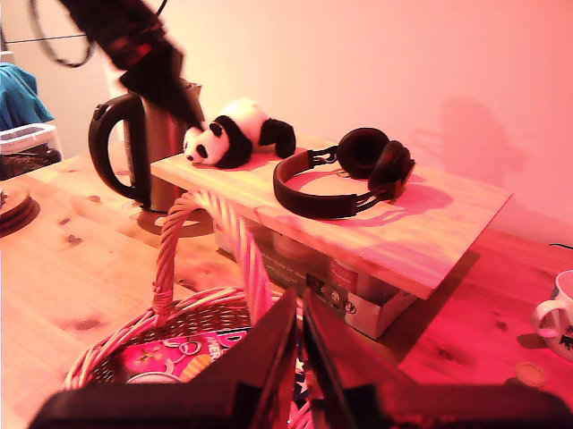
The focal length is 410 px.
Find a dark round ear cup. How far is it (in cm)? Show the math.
Location: (361, 147)
Edge pixels: (347, 172), (372, 127)
Size in the image = √((372 − 347)² + (172 − 127)²) = 51 px
Physical size ≈ 7.2 cm
Depth = focal length × physical size ÷ size in the image = 410 × 7.2 ÷ 51 = 57.9 cm
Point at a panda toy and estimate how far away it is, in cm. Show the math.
Location: (242, 131)
Edge pixels: (183, 144), (288, 123)
Size in the image = √((288 − 183)² + (144 − 123)²) = 107 px
Physical size ≈ 17.3 cm
Depth = focal length × physical size ÷ size in the image = 410 × 17.3 ÷ 107 = 66.3 cm
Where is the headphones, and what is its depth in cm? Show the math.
Location: (392, 169)
Edge pixels: (280, 203), (408, 150)
Size in the image = √((408 − 280)² + (203 − 150)²) = 139 px
Physical size ≈ 18.5 cm
Depth = focal length × physical size ÷ size in the image = 410 × 18.5 ÷ 139 = 54.6 cm
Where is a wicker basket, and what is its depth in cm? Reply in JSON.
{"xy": [218, 308], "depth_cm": 39.5}
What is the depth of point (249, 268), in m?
0.227
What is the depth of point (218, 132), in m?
0.628
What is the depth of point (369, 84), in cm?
79.0
